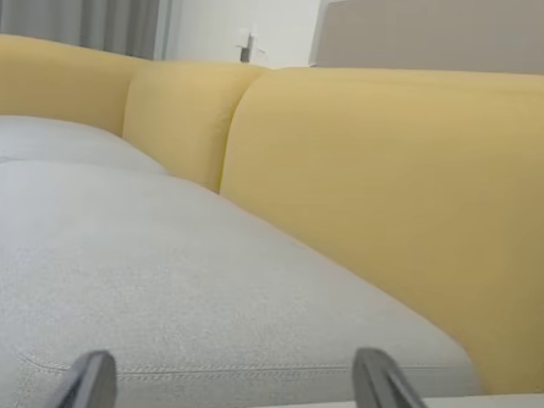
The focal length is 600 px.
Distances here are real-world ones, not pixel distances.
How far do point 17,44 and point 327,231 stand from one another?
1976 mm

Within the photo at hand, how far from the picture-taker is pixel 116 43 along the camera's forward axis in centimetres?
351.1

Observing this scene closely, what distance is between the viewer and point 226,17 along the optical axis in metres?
2.590

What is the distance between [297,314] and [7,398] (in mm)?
315

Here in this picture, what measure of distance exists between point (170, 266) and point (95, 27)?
10.062 ft

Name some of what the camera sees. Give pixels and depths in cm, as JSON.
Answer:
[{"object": "grey seat", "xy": [132, 284], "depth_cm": 63.5}]

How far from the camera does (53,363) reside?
484mm

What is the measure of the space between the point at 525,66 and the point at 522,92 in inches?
15.79

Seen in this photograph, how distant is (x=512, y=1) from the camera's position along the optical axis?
1.265 m

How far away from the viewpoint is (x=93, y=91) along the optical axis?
2.640m

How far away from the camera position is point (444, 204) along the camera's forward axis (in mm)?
871

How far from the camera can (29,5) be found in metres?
3.292

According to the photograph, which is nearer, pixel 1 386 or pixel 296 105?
pixel 1 386

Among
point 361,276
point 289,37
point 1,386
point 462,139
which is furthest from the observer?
point 289,37

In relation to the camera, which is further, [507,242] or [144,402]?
[507,242]

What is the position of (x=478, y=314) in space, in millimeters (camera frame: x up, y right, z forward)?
(-143, 266, 775)

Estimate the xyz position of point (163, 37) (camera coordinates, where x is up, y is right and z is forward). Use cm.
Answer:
(88.6, -59.2, 342.3)

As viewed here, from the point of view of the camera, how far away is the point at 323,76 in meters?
1.345
